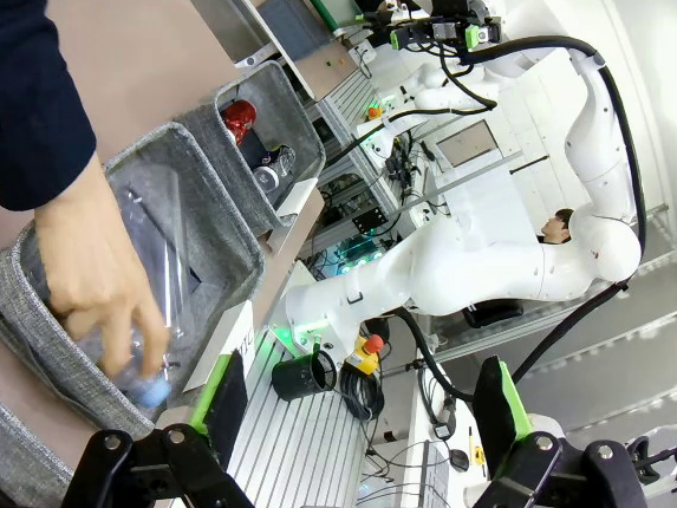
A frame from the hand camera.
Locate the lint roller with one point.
I can't see the lint roller here.
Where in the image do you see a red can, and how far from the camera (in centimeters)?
(x=239, y=119), 68 cm
